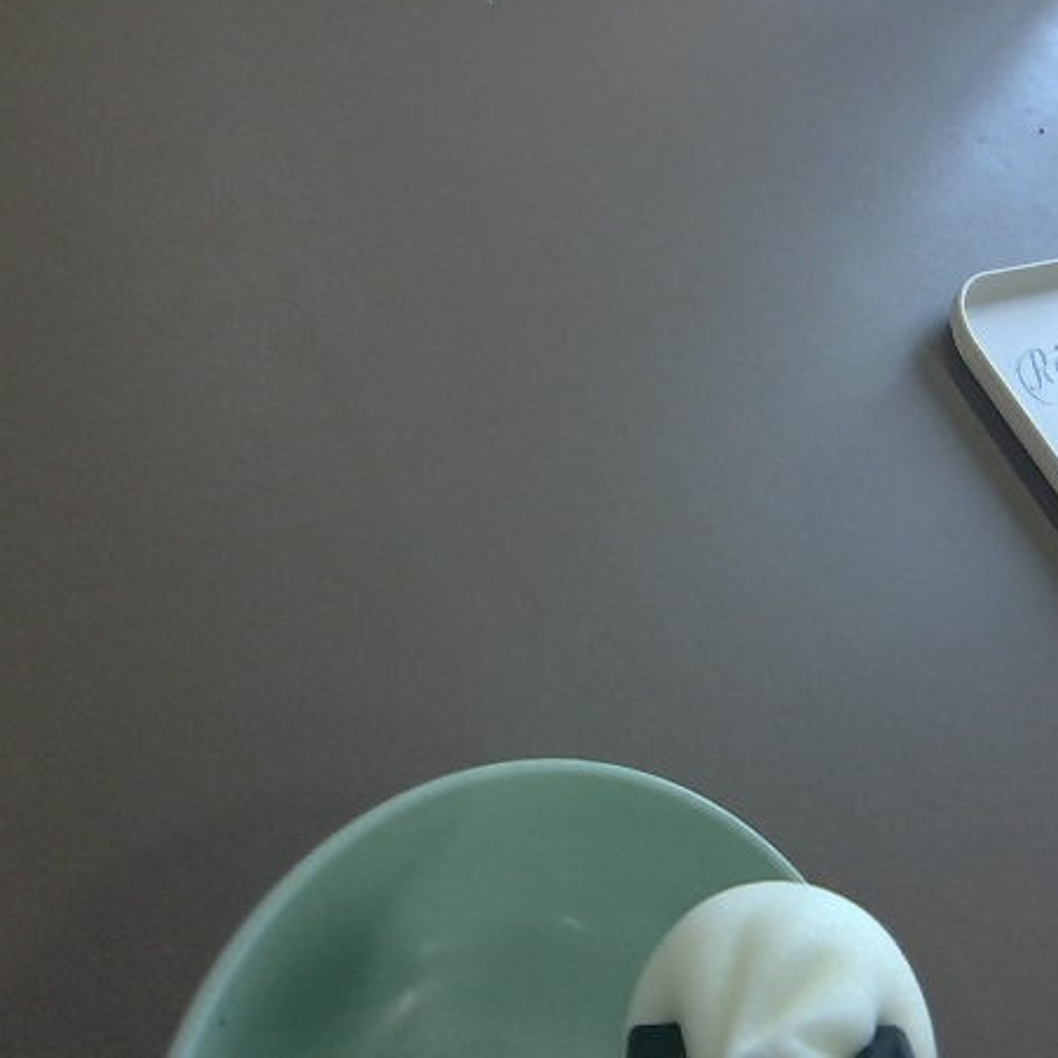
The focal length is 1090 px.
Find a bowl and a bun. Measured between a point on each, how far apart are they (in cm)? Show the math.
Bowl: pixel (434, 930), depth ~ 22.9 cm
Bun: pixel (782, 965), depth ~ 14.8 cm
Gap in the image plane ~ 7.2 cm
Depth gap = 22.9 - 14.8 = 8.1 cm
Straight-line distance = sqrt(gap in the image plane**2 + depth gap**2) = sqrt(7.2**2 + 8.1**2) = 10.8 cm
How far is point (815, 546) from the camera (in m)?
0.356
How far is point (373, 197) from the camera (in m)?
0.353
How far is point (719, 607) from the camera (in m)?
0.326
